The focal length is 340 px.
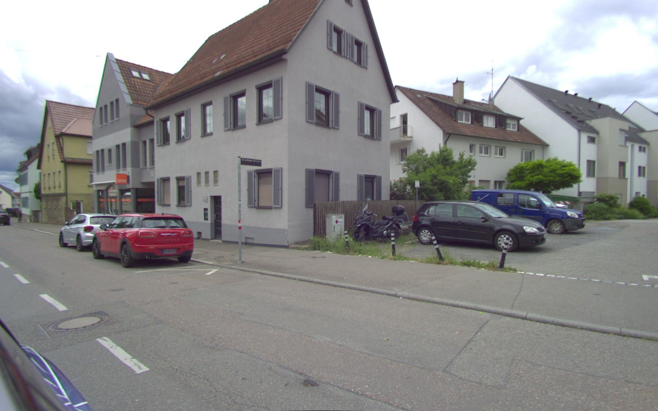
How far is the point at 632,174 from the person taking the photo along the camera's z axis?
33877 mm

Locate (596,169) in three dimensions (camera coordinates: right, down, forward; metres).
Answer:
(23.97, -2.98, 30.10)

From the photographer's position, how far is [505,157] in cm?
2819

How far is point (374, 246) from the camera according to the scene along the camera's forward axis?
37.4 ft

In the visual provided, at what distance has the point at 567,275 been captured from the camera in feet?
22.6

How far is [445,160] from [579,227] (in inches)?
301

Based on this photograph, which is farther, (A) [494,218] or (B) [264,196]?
(B) [264,196]

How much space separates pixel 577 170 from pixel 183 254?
2649 centimetres

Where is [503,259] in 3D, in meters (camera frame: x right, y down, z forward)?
(4.62, 1.37, 8.79)

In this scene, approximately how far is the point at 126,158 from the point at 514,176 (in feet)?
91.1

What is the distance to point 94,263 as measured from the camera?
944 centimetres

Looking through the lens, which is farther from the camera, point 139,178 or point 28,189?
point 28,189

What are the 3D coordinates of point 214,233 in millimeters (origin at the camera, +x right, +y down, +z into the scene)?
(-4994, 1272, 15548)

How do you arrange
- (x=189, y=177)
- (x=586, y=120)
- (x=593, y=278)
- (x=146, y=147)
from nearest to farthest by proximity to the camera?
(x=593, y=278)
(x=189, y=177)
(x=146, y=147)
(x=586, y=120)

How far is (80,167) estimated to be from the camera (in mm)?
32711

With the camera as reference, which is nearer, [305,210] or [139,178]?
[305,210]

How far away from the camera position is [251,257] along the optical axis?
10474mm

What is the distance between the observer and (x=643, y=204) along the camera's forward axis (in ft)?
103

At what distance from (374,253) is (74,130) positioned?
35.1 m

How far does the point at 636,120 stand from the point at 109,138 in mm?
56540

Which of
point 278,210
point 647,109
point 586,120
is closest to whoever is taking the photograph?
point 278,210

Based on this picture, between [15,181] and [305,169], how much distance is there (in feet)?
190

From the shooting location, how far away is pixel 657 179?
3545cm
